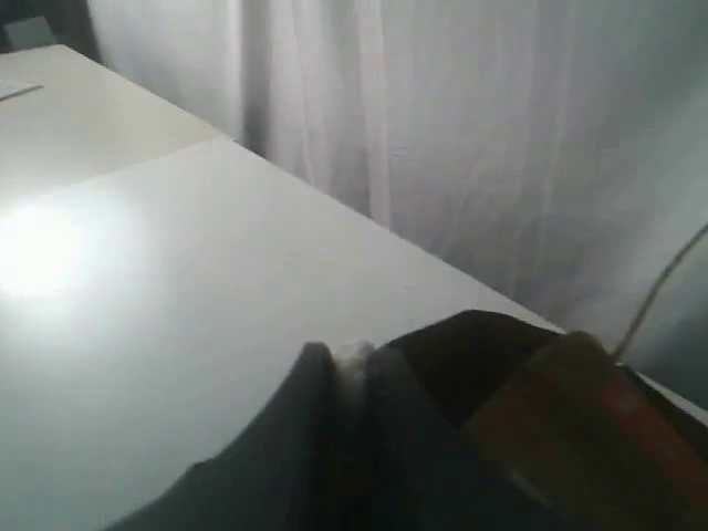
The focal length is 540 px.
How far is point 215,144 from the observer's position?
1092 millimetres

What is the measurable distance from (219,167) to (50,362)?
480 millimetres

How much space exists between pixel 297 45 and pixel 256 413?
2.452ft

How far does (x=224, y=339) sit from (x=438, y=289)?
0.821 ft

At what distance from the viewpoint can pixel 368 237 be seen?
74.3 centimetres

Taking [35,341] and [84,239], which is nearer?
[35,341]

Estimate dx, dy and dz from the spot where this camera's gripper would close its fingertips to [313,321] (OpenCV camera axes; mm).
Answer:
(-43, 57, 491)

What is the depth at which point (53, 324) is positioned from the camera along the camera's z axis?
675 millimetres

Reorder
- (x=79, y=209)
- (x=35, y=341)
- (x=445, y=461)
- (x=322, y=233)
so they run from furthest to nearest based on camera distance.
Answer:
(x=79, y=209), (x=322, y=233), (x=35, y=341), (x=445, y=461)

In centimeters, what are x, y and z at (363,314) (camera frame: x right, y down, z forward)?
(1.2, 8.1, 61.2)

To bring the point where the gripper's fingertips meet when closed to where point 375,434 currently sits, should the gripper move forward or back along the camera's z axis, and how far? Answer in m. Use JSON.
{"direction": "back", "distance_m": 0.021}

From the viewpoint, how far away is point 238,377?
0.555 metres

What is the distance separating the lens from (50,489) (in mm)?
472

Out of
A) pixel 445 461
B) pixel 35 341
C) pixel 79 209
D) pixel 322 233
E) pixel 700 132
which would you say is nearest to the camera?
pixel 445 461

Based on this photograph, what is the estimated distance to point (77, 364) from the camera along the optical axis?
605mm

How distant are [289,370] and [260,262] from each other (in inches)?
8.06

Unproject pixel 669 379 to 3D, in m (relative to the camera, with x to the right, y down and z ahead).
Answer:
(0.369, 0.160, 0.640)

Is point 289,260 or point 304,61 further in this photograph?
point 304,61

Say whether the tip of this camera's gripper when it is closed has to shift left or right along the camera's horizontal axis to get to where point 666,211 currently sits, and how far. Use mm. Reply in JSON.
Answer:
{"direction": "right", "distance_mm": 336}

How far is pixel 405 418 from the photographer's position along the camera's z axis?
0.087 meters

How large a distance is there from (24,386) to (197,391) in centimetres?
20.1

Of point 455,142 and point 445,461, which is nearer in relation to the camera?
point 445,461

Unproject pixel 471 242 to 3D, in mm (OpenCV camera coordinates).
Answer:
(180, 1, 823)

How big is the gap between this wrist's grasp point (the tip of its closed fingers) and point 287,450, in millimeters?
45

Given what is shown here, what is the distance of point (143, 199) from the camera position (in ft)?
3.072

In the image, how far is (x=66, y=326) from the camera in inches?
26.33

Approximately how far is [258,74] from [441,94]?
1.845 ft
